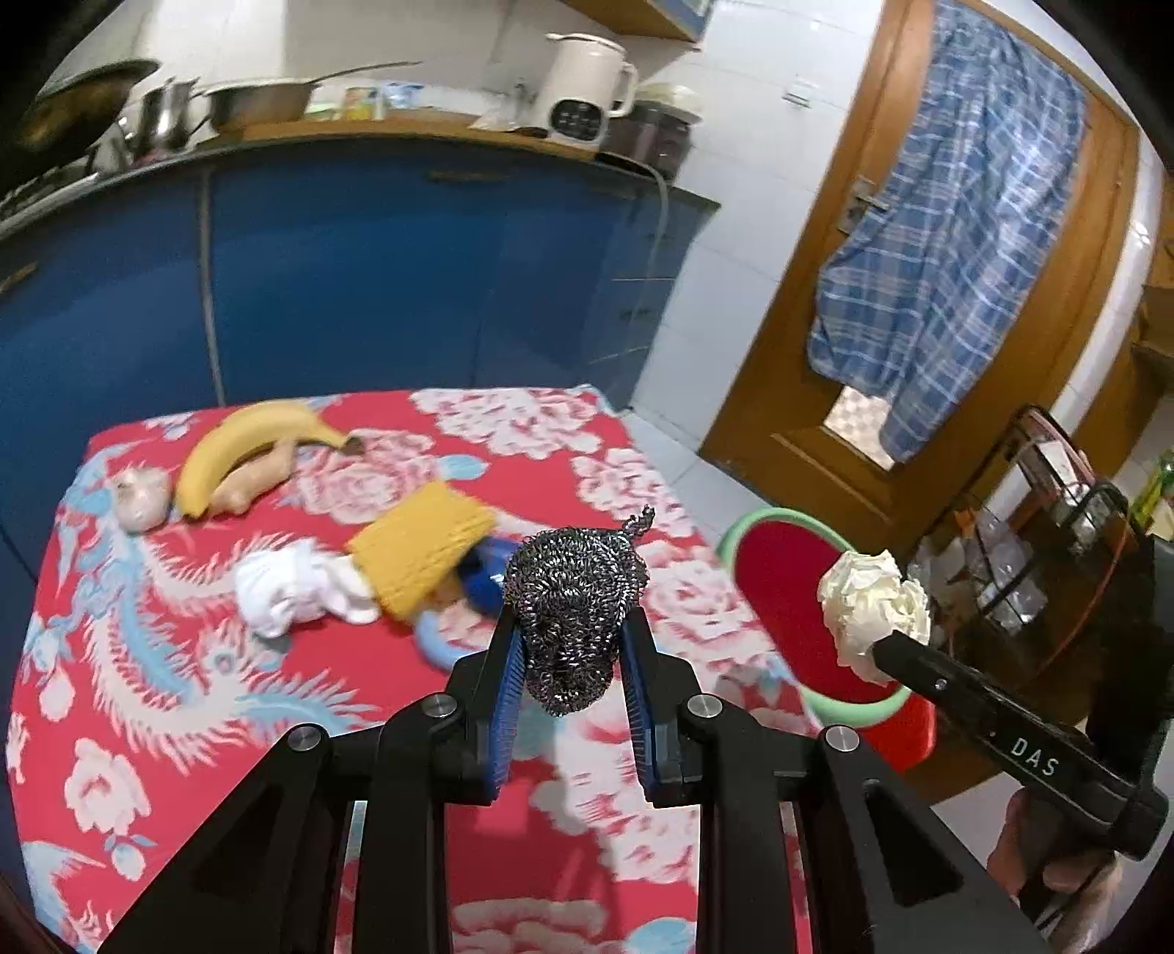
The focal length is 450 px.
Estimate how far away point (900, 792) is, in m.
0.05
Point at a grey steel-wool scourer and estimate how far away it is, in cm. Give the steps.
Position in the image: (572, 584)
Edges: (572, 528), (610, 680)
Apparent size = √((610 - 572)² + (680 - 528)²) = 157 px
Actual size ≈ 4.4 cm
Depth = focal length · actual size / apparent size = 450 · 4.4 / 157 = 12.6 cm
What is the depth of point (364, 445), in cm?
33.8
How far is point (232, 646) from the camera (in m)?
0.20
